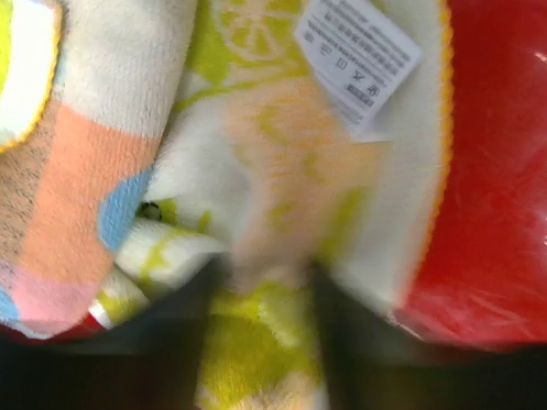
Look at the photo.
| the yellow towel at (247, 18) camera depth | 11.2 cm |
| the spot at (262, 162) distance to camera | 11.9 cm |
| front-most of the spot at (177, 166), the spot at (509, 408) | The spot at (509, 408) |
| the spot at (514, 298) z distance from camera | 13.2 cm |
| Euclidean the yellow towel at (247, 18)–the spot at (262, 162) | 3.8 cm |
